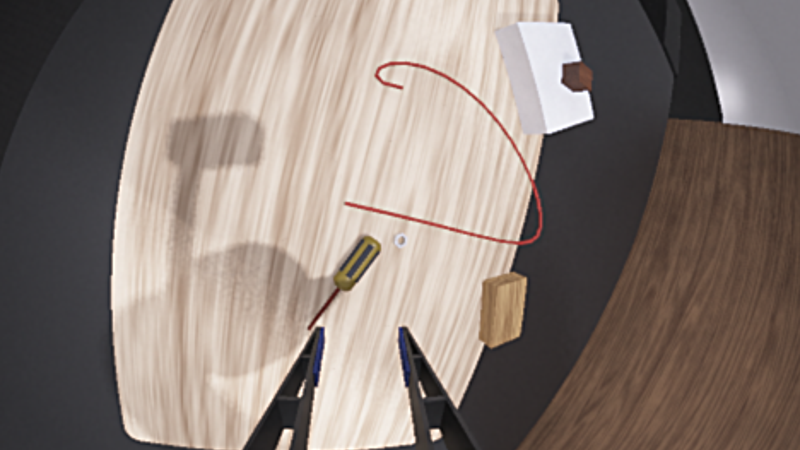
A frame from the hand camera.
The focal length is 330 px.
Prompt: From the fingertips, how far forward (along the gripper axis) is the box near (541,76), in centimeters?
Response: About 12 centimeters.

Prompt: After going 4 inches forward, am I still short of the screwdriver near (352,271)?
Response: no

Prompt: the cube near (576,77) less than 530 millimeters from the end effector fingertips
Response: yes

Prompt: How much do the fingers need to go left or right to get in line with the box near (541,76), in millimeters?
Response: From here, 148 millimeters right.

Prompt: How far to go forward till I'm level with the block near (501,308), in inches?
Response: About 4 inches along the axis.

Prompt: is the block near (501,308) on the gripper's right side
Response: yes

